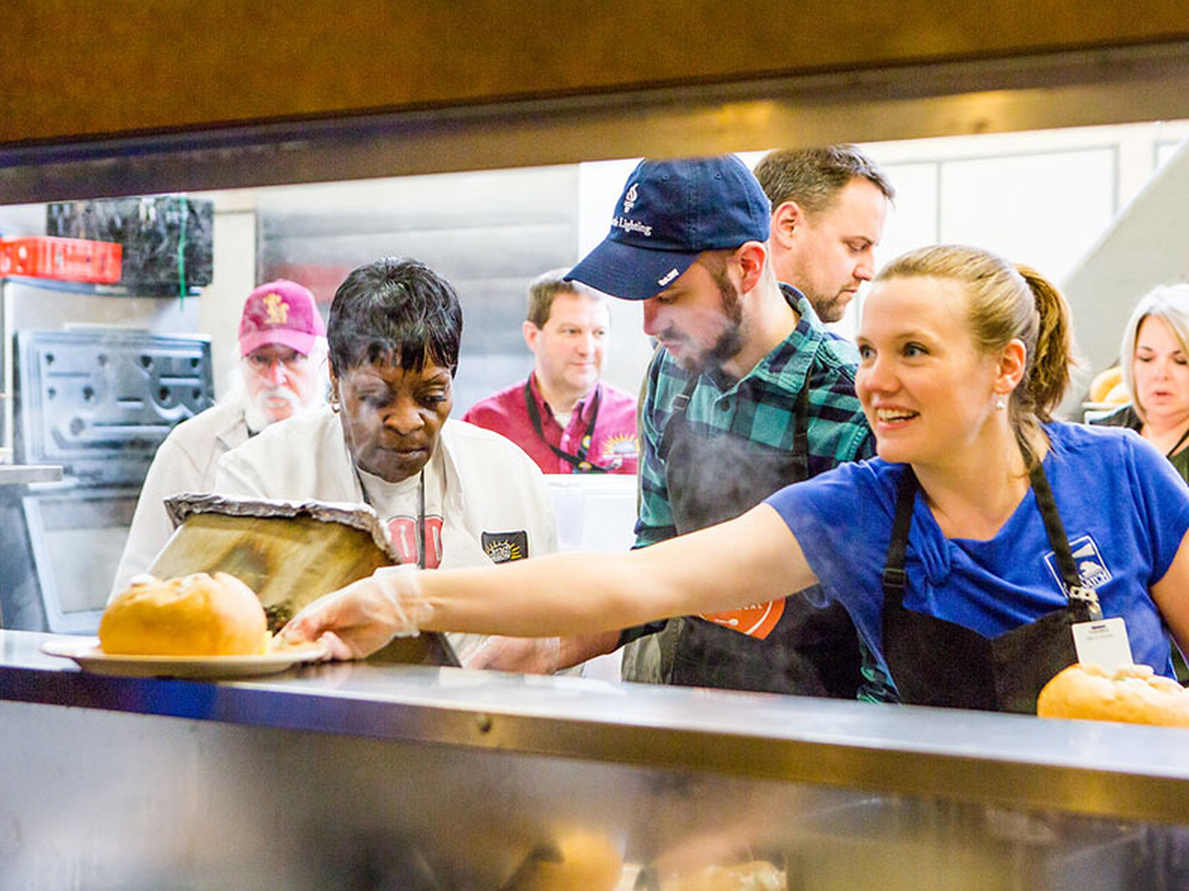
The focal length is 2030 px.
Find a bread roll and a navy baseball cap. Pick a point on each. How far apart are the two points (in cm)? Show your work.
Bread roll: pixel (184, 617), depth ≈ 185.0 cm
Navy baseball cap: pixel (675, 223), depth ≈ 235.6 cm
Offset across the image ≈ 60.8 cm
Depth offset = 235.6 - 185.0 = 50.6 cm
Distance = √(offset across the image² + depth offset²) = √(60.8² + 50.6²) = 79.1 cm
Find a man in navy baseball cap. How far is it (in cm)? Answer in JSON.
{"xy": [723, 423], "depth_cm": 241.2}
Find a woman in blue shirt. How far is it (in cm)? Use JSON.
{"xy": [906, 526], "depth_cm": 215.2}
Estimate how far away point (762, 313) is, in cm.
244.8
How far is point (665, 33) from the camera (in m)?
1.655
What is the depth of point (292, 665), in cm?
189.6
